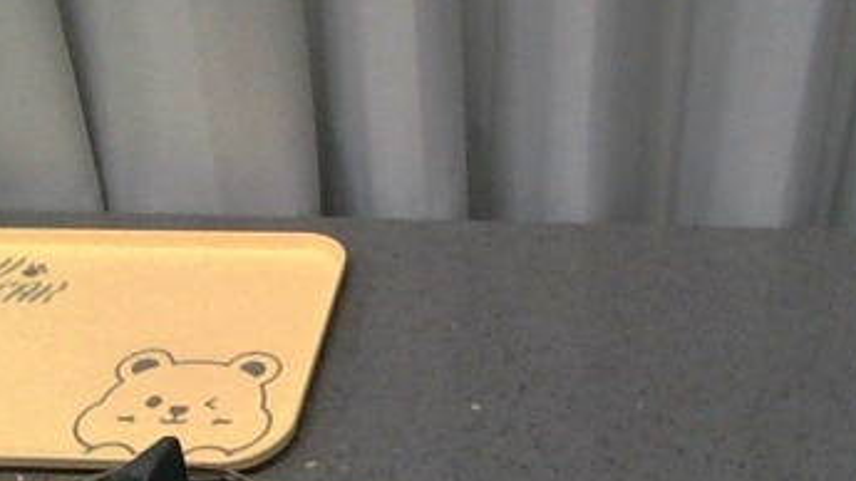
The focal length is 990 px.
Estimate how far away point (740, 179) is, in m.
0.72
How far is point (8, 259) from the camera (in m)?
0.69
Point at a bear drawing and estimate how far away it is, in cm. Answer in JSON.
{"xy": [202, 402], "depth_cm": 54.3}
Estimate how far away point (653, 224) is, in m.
0.76
